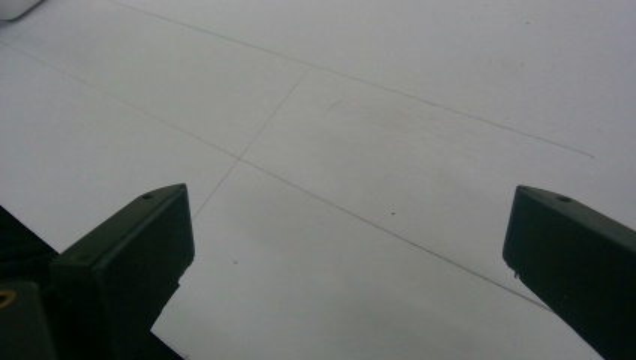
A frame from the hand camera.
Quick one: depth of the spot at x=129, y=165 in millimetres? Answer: 230
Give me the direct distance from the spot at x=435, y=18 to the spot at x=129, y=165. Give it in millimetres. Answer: 254
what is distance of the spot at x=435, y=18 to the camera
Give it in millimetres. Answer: 252
